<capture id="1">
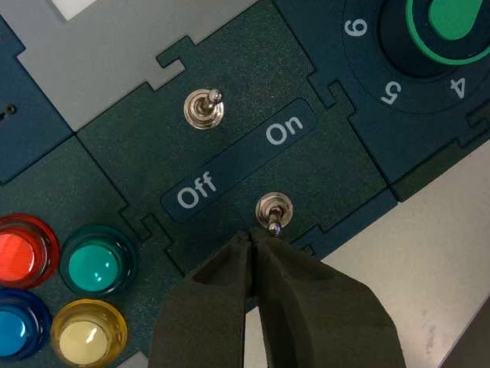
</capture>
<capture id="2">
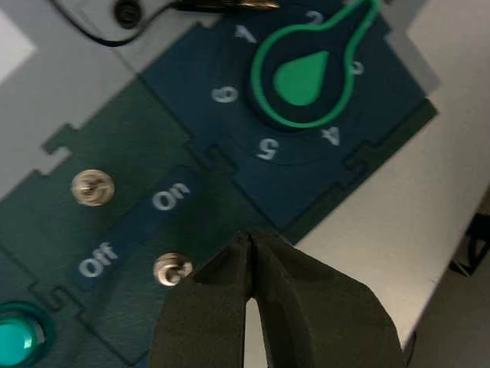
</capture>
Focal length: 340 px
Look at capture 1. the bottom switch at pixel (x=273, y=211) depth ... 15.2 cm.
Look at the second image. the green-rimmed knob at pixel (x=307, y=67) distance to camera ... 14.0 cm.
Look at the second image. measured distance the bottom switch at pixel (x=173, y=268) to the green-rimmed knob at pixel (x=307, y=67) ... 10.9 cm.
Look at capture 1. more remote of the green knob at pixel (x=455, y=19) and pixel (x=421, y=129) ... Pixel (x=421, y=129).
